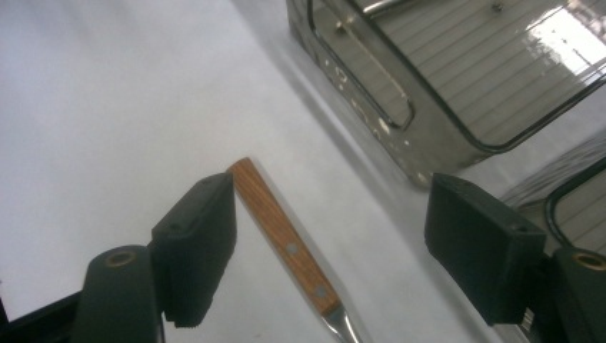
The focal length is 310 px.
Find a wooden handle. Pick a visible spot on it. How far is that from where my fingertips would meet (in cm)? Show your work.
Where the fingertips would meet: at (327, 189), depth: about 11.2 cm
Wooden handle: at (259, 200), depth: about 17.9 cm
Ahead = object depth - fingertip depth = 17.9 - 11.2 = 6.7 cm
Right of the fingertips: about -3.4 cm
Down from the fingertips: about 1.0 cm
Total distance = sqrt(ahead^2 + right^2 + down^2) = sqrt(6.7^2 + (-3.4)^2 + 1.0^2) = 7.6 cm
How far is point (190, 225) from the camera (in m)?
0.07
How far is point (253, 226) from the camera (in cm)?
18.5
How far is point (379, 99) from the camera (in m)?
0.20
